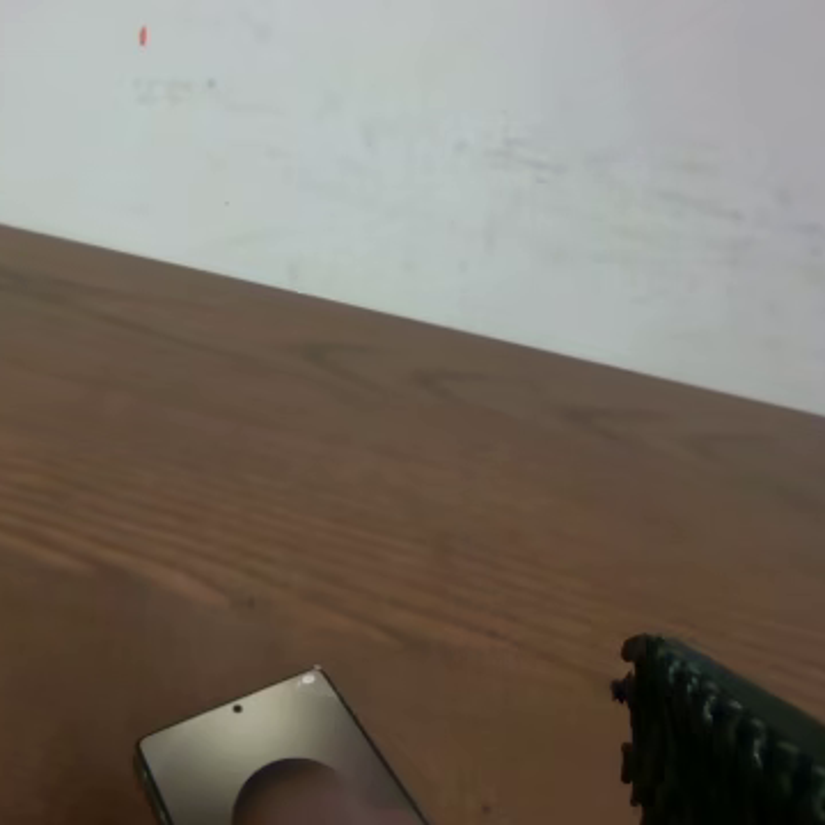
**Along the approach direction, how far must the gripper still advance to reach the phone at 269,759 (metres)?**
0.105 m

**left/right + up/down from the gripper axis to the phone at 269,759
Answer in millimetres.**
left: 11 mm, down: 145 mm

